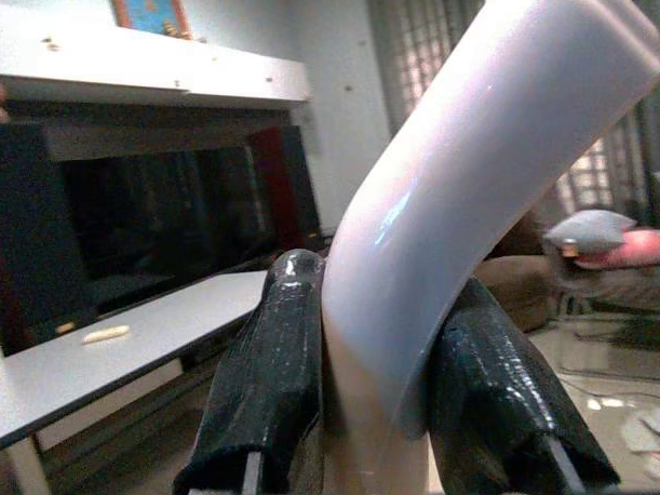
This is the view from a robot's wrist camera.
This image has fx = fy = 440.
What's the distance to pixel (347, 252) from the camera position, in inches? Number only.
2.7

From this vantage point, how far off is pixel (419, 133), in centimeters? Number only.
6.5

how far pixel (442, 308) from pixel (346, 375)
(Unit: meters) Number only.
0.018

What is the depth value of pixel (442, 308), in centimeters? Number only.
6.4

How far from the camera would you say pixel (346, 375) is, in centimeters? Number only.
6.9

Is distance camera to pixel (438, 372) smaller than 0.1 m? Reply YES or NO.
YES.

